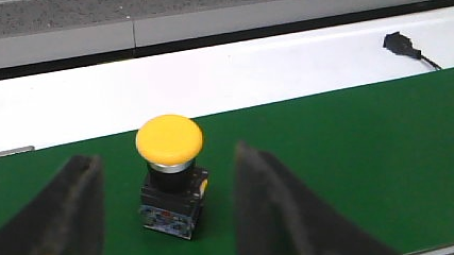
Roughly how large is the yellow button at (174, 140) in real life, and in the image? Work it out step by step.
Actual span ≈ 3.8 cm
Edges: (136, 140), (202, 140)
Apparent span = 202 - 136 = 66 px
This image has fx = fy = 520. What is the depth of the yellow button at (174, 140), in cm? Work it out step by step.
Distance = focal length * actual span / apparent span = 520 * 3.8 / 66 = 29.9 cm
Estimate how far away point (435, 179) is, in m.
0.355
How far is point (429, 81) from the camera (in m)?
0.437
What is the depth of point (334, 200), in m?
0.346
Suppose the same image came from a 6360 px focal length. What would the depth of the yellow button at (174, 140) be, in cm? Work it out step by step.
Distance = focal length * actual span / apparent span = 6360 * 3.8 / 66 = 366.2 cm
